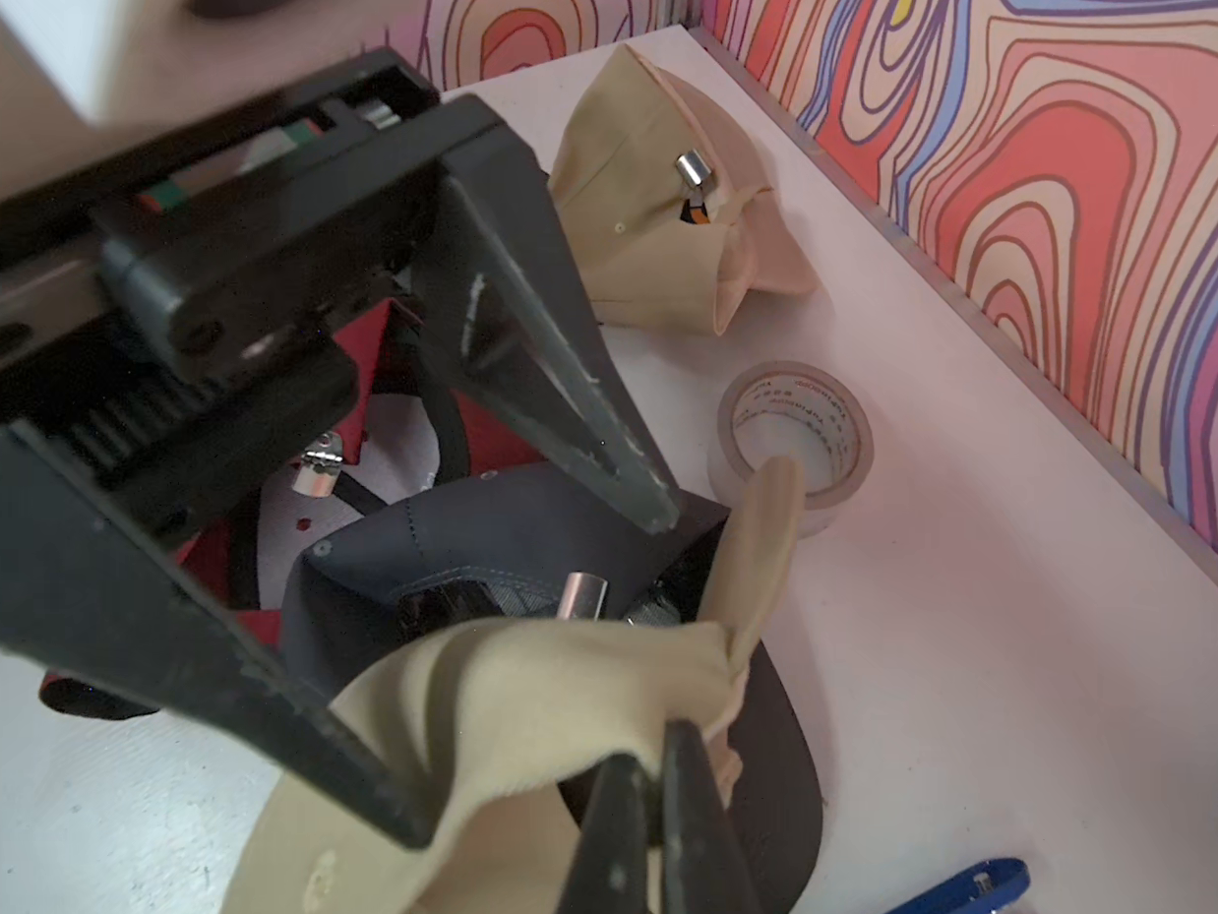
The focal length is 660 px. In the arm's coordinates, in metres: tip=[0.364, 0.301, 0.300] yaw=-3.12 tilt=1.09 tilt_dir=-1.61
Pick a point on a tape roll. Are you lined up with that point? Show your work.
Tape roll: pixel (794, 431)
Where the gripper would land if lowered vertically: (598, 851)
Offset right in the picture ~ 0.122 m
Offset up in the picture ~ 0.232 m
Picture right, in the arm's axes = (cos(yaw), sin(yaw)) = (cos(-3.12), sin(-3.12)) = (-1.000, -0.022)
Picture up, in the arm's axes = (-sin(yaw), cos(yaw)) = (0.022, -1.000)
Move = offset right * picture right + offset up * picture up = 0.122 * (-1.000, -0.022) + 0.232 * (0.022, -1.000) = (-0.117, -0.235) m
Target = tip + move = (0.364, 0.301) + (-0.117, -0.235) = (0.247, 0.066) m
Length of the move = sqrt((-0.117)**2 + (-0.235)**2) = 0.263 m
Lined up (within 0.02 m)? 0.263 >= 0.02, so no
